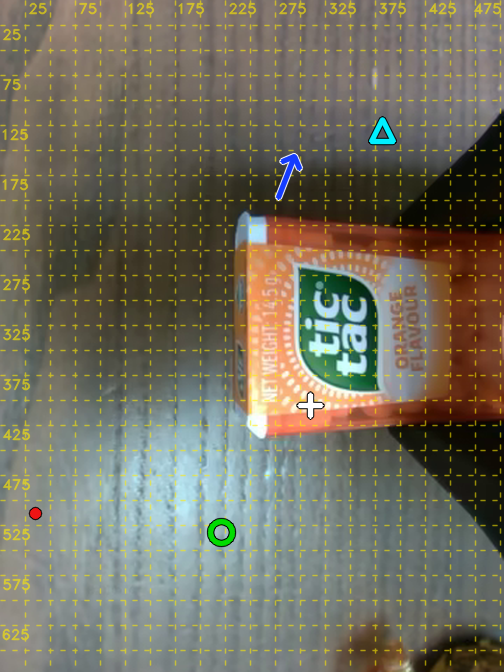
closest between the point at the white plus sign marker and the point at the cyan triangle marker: point at the white plus sign marker
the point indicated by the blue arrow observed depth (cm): 9.2
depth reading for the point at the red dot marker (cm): 8.1
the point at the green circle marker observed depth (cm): 8.7
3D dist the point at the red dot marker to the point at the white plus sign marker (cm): 5.3
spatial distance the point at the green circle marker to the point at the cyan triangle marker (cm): 8.8
